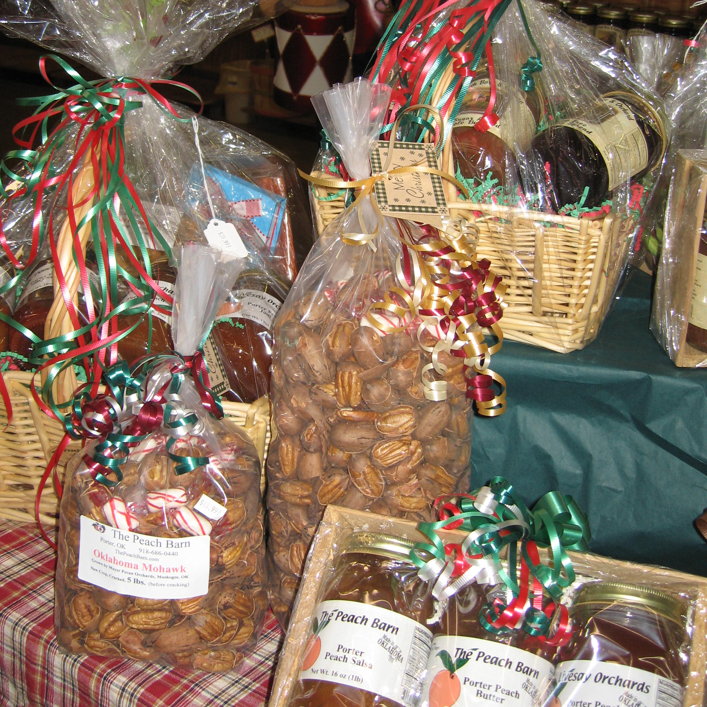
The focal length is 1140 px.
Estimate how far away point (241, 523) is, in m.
0.77
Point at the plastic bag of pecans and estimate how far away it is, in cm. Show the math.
Location: (355, 379)
Edges: (283, 622), (367, 86)
Span in the image = √((367 − 283)² + (622 − 86)²) = 543 px
True span ≈ 37.0 cm
Depth = focal length × true span ÷ span in the image = 1140 × 37.0 ÷ 543 = 77.7 cm
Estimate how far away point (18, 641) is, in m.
0.81
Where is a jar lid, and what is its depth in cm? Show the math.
Location: (634, 598)
Edges: (579, 590), (688, 606)
Span in the image = √((688 − 579)² + (606 − 590)²) = 110 px
True span ≈ 6.8 cm
Depth = focal length × true span ÷ span in the image = 1140 × 6.8 ÷ 110 = 70.5 cm
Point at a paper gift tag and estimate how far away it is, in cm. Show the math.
Location: (408, 184)
Edges: (384, 140), (429, 217)
Span in the image = √((429 − 384)² + (217 − 140)²) = 89 px
True span ≈ 6.2 cm
Depth = focal length × true span ÷ span in the image = 1140 × 6.2 ÷ 89 = 79.4 cm
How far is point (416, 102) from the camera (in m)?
0.87
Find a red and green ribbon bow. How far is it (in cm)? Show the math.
Location: (51, 185)
Edges: (64, 424), (85, 82)
Span in the image = √((85 − 64)² + (424 − 82)²) = 343 px
True span ≈ 25.3 cm
Depth = focal length × true span ÷ span in the image = 1140 × 25.3 ÷ 343 = 84.1 cm
